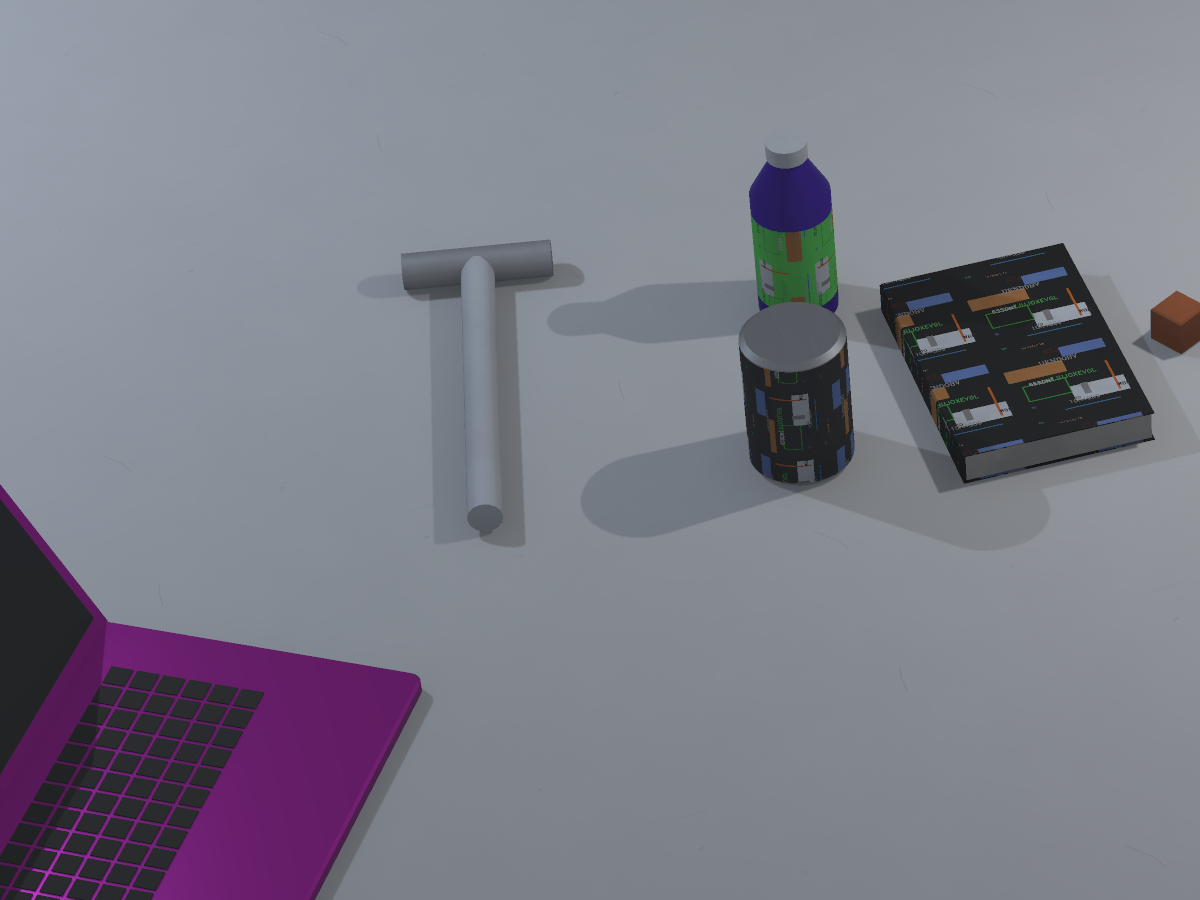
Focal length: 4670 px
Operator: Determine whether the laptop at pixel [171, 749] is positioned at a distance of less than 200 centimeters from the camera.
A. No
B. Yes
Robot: A.
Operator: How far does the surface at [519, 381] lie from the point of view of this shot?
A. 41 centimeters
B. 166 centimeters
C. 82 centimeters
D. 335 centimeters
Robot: D.
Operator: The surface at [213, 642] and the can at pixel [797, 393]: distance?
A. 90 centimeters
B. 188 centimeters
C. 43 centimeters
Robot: C.
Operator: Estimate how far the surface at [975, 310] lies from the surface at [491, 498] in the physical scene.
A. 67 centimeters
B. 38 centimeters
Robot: B.
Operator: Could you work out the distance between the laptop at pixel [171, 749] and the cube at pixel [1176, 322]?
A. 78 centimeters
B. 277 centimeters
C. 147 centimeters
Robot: A.
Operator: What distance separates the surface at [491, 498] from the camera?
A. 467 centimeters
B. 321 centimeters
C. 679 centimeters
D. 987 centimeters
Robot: B.
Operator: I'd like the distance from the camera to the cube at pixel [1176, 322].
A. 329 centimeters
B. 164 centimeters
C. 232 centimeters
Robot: A.
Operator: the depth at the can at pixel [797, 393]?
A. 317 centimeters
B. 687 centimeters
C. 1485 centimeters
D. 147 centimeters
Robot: A.
